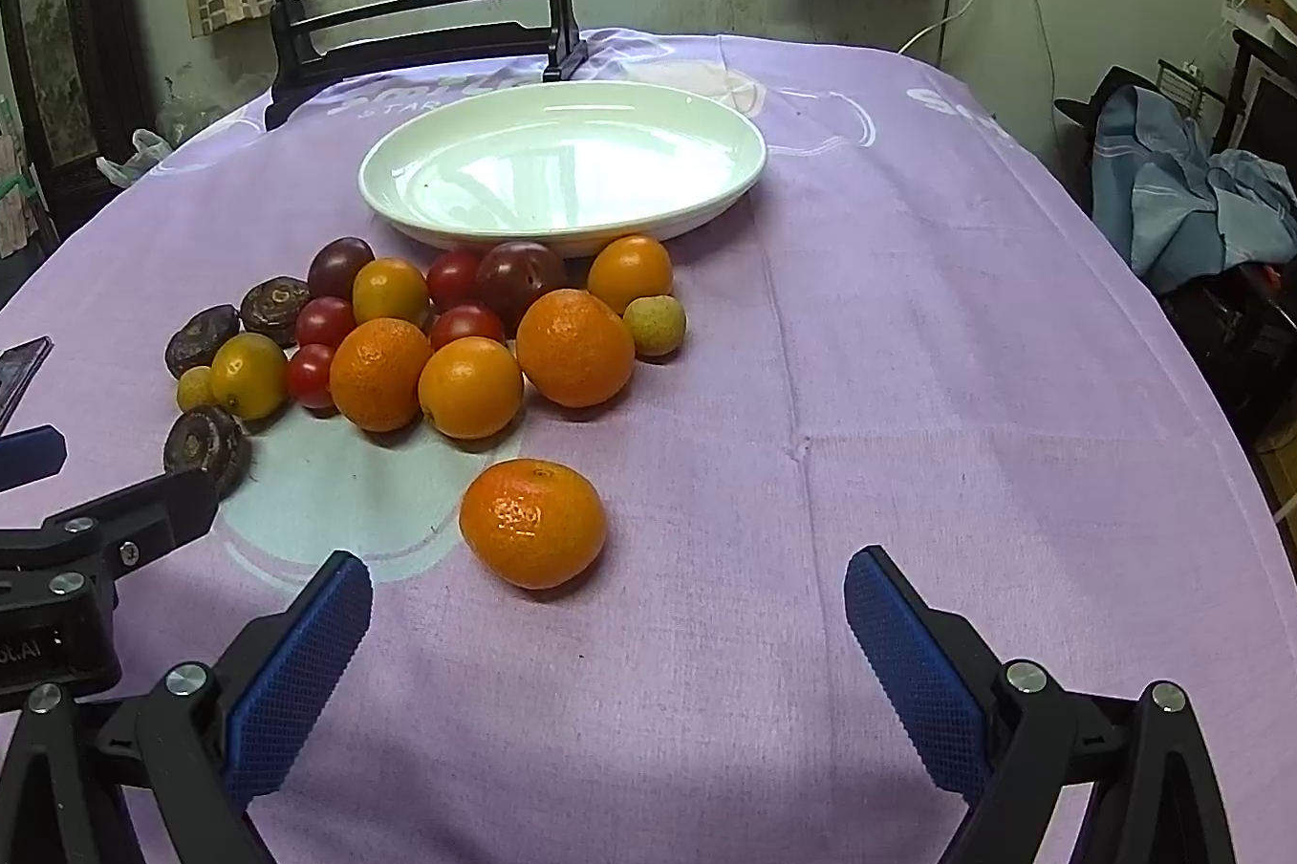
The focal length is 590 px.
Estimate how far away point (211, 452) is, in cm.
19.4
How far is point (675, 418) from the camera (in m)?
0.223
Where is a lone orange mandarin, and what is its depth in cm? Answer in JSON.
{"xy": [532, 522], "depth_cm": 16.1}
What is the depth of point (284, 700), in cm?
6.9
